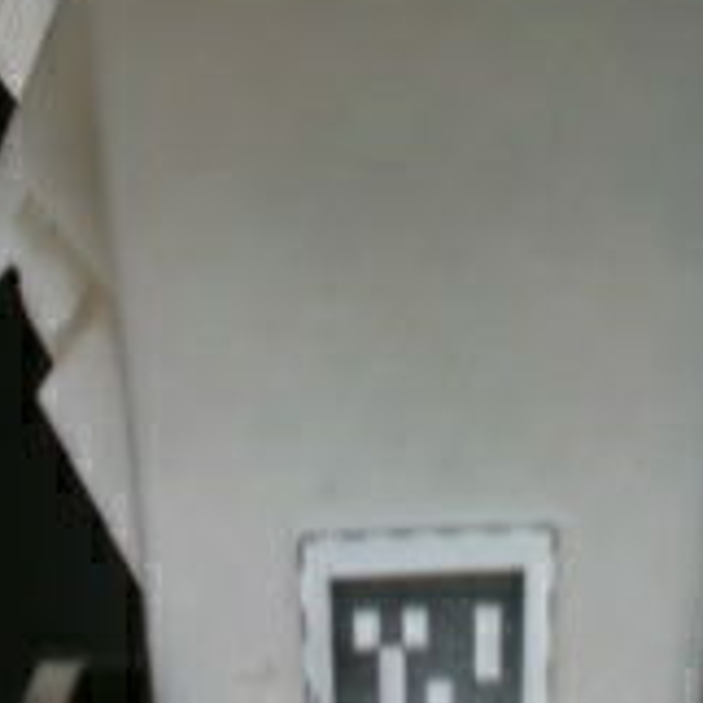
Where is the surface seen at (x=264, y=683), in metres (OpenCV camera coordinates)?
(-0.009, 0.018, 0.068)

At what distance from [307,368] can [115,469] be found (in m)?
0.05

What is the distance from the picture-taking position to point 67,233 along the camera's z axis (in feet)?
0.31

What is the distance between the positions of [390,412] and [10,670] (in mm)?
246

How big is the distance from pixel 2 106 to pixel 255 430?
7.42 inches

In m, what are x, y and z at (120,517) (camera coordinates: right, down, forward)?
(-0.034, 0.014, 0.102)

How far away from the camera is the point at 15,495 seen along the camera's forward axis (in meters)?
0.25

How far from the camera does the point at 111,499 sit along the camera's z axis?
0.10 m

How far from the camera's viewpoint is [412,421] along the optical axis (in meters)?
0.06

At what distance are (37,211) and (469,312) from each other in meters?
0.07

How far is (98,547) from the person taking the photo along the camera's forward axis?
25.2cm

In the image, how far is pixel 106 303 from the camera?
0.322 feet

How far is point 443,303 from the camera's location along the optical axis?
61mm

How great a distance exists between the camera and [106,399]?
0.326 feet

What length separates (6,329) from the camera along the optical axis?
9.19 inches

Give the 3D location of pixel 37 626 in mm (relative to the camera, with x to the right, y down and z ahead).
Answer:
(-115, 57, 258)
